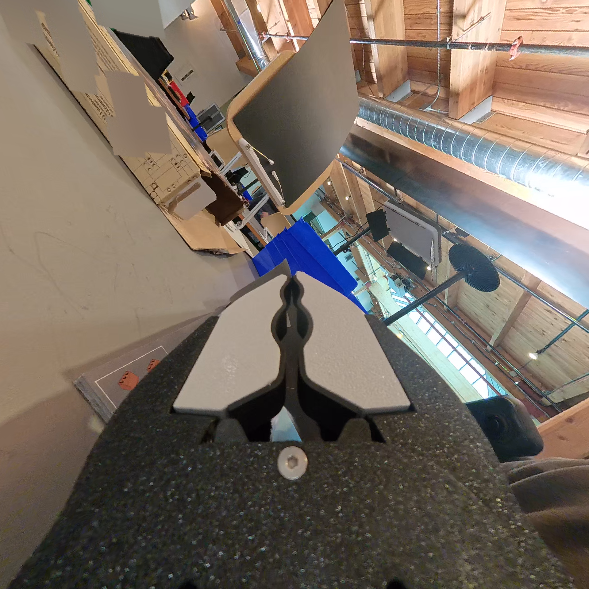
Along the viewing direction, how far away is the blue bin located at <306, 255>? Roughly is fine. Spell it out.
fifty-nine centimetres
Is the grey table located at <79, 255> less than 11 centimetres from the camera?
nope
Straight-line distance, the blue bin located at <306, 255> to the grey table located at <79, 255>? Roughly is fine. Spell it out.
forty-seven centimetres
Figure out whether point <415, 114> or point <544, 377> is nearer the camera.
point <415, 114>
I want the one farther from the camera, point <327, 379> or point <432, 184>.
point <432, 184>
